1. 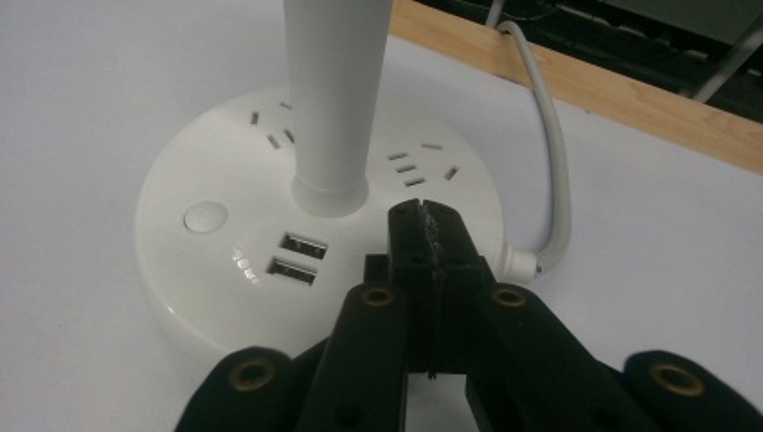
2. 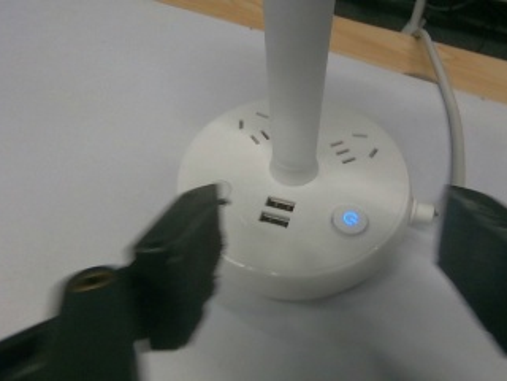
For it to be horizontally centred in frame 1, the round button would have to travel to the right.
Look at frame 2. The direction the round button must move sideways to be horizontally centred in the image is left.
